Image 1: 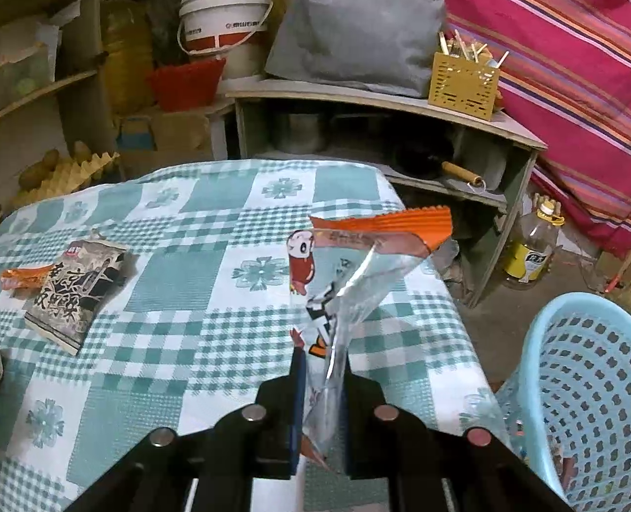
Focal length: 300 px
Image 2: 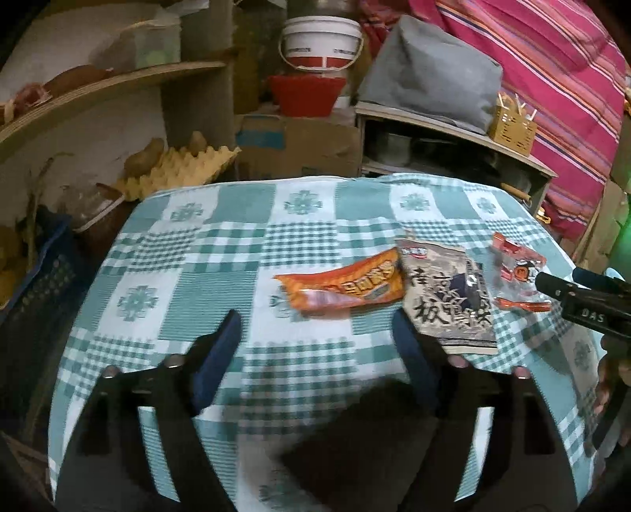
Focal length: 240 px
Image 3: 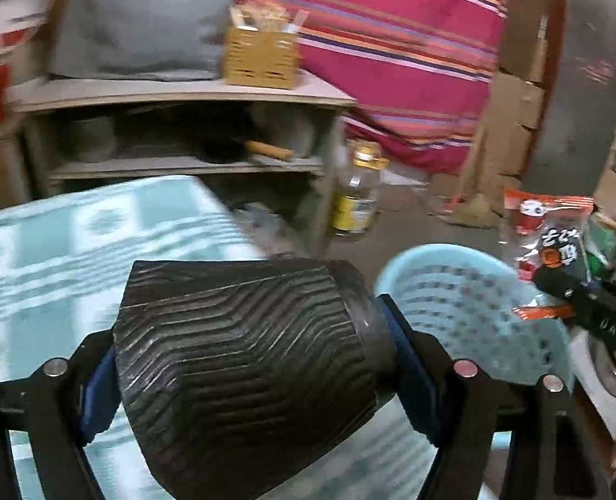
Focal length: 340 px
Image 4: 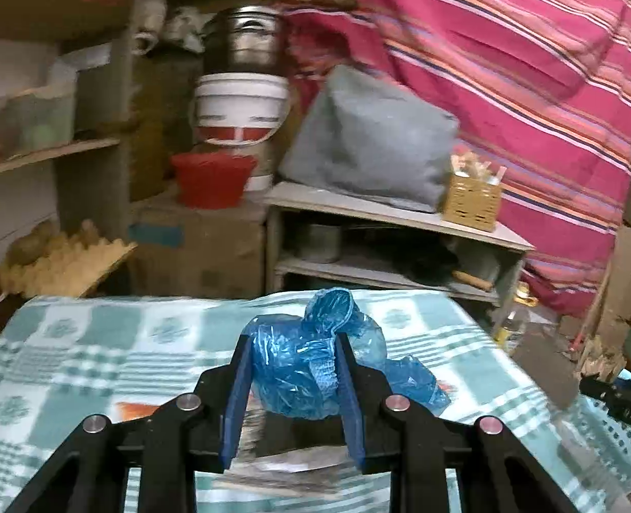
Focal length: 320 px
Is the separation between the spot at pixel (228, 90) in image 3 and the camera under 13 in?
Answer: Nope
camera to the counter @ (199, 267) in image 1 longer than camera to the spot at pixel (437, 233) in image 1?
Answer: Yep
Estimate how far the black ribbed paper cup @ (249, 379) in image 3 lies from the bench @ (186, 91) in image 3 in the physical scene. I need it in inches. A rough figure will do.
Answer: About 26 in
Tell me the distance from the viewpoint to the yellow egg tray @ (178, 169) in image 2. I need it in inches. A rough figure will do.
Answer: About 20 in
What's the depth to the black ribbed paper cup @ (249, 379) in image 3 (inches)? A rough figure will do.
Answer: About 3 in
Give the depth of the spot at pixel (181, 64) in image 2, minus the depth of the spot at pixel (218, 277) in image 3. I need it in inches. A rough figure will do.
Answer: 9 in
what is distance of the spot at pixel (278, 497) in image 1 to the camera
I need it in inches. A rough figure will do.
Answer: About 5 in
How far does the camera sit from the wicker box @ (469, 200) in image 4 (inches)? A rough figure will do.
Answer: About 31 in
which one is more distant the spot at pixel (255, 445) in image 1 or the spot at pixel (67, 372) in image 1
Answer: The spot at pixel (67, 372) in image 1
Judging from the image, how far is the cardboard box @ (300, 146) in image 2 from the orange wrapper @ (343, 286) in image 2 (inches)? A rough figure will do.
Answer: About 20 in
